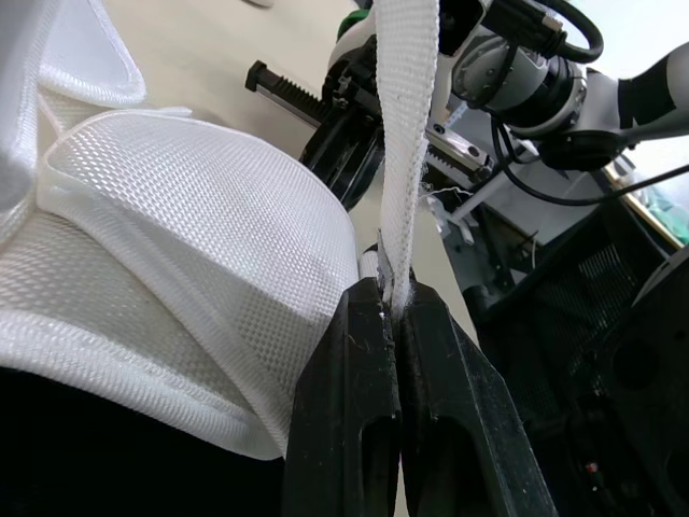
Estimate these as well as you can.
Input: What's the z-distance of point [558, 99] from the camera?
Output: 289 mm
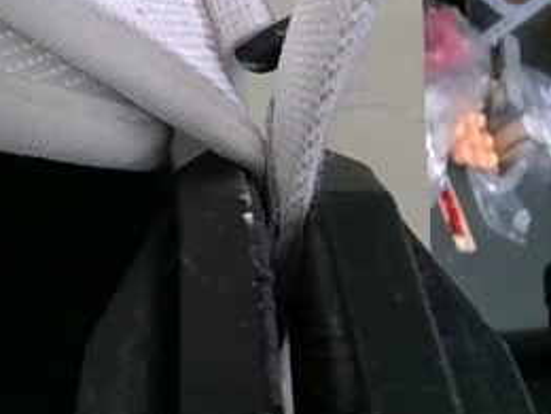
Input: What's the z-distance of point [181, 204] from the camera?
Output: 75 mm
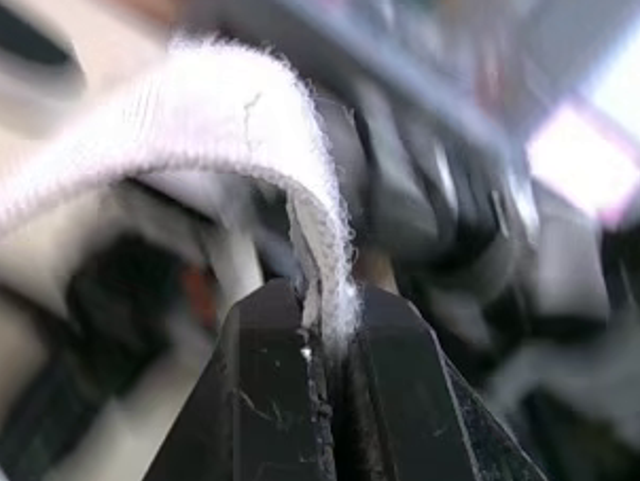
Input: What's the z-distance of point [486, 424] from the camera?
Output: 72 mm
